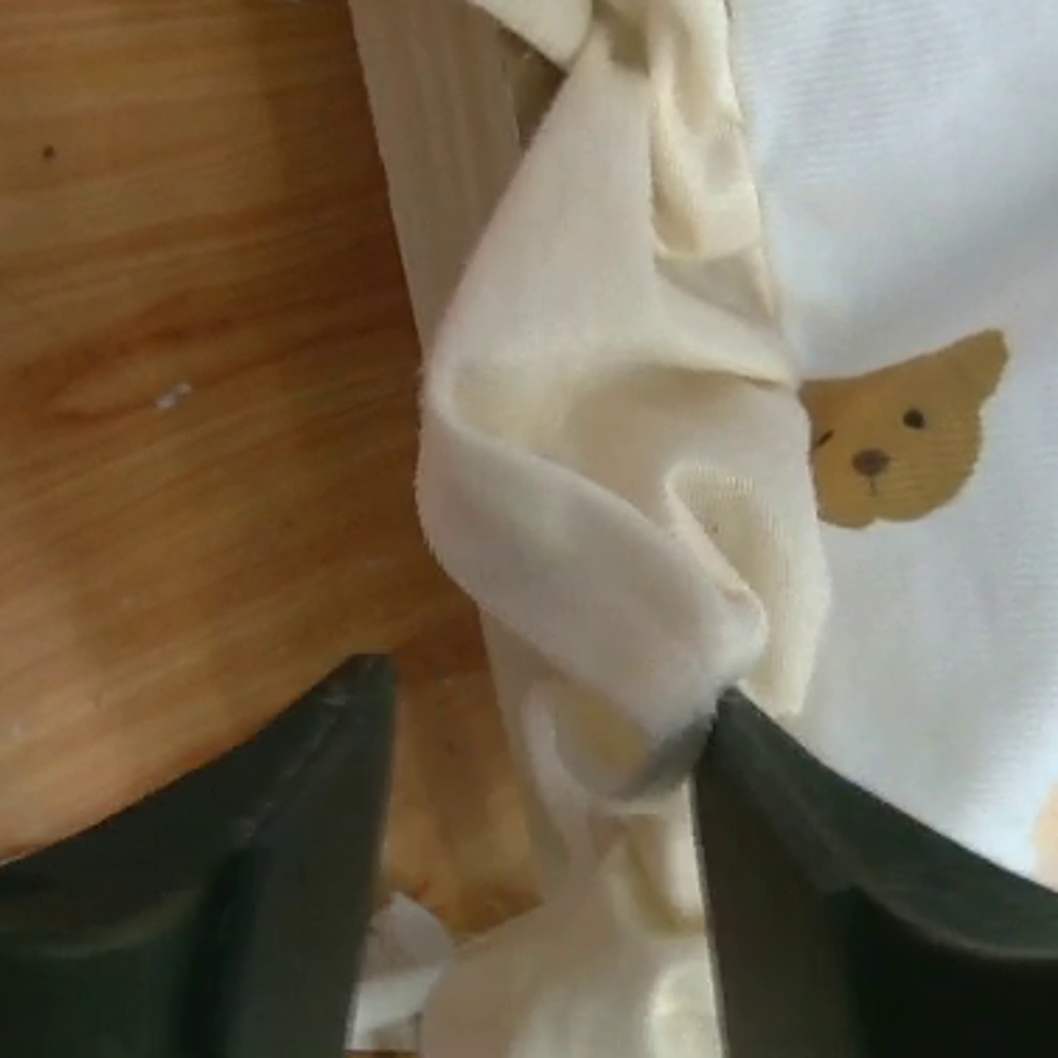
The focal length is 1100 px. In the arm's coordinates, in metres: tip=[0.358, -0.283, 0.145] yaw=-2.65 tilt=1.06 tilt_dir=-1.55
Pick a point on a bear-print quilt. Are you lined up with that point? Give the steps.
Bear-print quilt: at (927, 355)
Where the gripper would land if lowered straight down: (536, 690)
Gap right in the picture ≈ 0.065 m
Gap up in the picture ≈ 0.053 m
Picture right, in the arm's axes = (cos(yaw), sin(yaw)) = (cos(-2.65), sin(-2.65)) = (-0.882, -0.472)
Picture up, in the arm's axes = (-sin(yaw), cos(yaw)) = (0.472, -0.882)
Move = gap right × picture right + gap up × picture up = 0.065 × (-0.882, -0.472) + 0.053 × (0.472, -0.882) = (-0.032, -0.077) m
Goal = tip + move = (0.358, -0.283) + (-0.032, -0.077) = (0.326, -0.360) m
Distance to move = √((-0.032)² + (-0.077)²) = 0.083 m
Lined up (within 0.02 m)? 0.083 ≥ 0.02, so no
